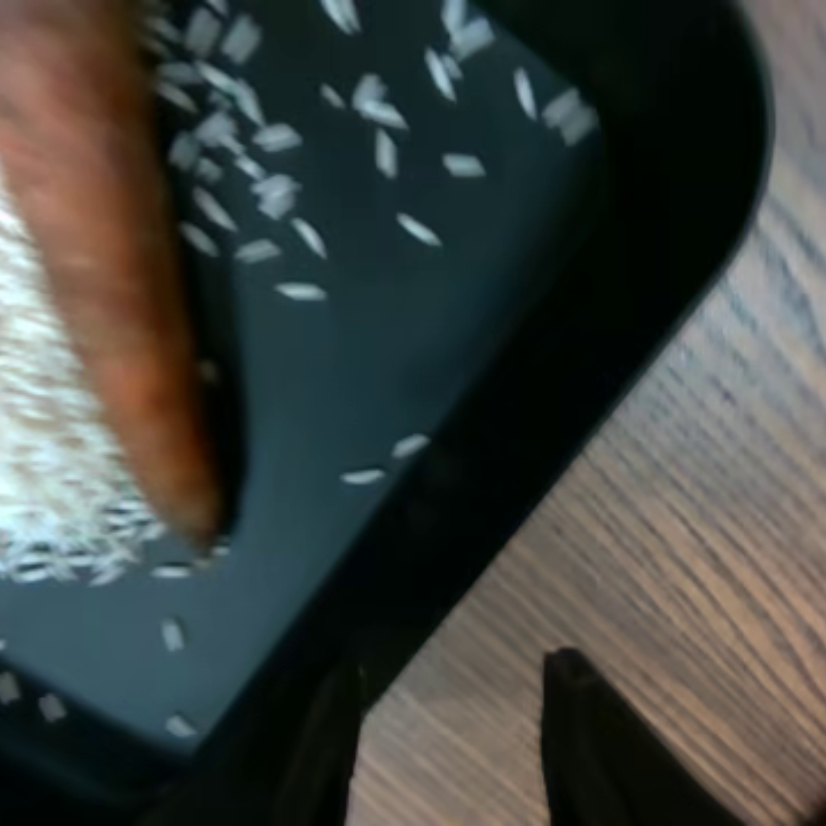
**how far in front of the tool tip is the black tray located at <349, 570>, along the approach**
Approx. 1.6 in

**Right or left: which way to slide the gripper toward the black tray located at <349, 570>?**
Left

